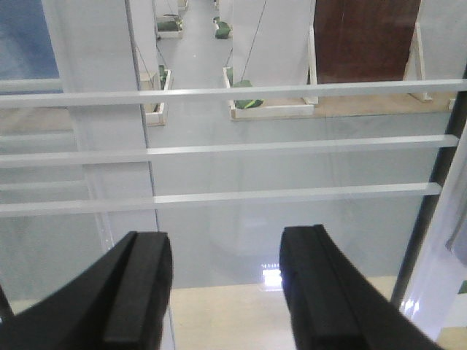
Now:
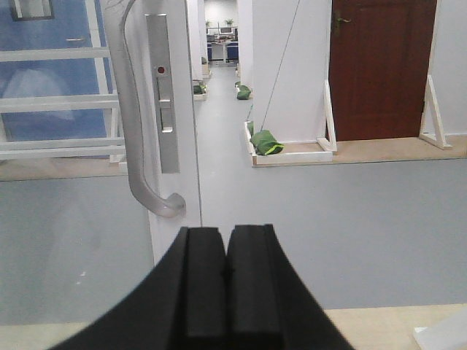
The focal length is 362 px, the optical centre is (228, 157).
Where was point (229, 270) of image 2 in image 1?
on the gripper
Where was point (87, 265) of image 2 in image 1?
hidden
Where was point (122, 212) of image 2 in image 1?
hidden
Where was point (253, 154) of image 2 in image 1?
[232, 108]
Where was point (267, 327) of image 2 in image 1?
on the gripper
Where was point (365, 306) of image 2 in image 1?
hidden
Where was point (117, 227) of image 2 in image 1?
hidden
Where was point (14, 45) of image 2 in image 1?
out of view
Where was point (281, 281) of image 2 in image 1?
on the gripper
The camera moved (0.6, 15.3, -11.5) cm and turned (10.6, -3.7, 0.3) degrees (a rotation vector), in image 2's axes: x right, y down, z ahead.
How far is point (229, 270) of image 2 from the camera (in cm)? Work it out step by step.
In image 1: it moves with the camera, so can't triangulate
Depth: about 9.2 cm
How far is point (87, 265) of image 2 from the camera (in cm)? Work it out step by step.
In image 1: hidden, so can't triangulate
Depth: about 59.4 cm
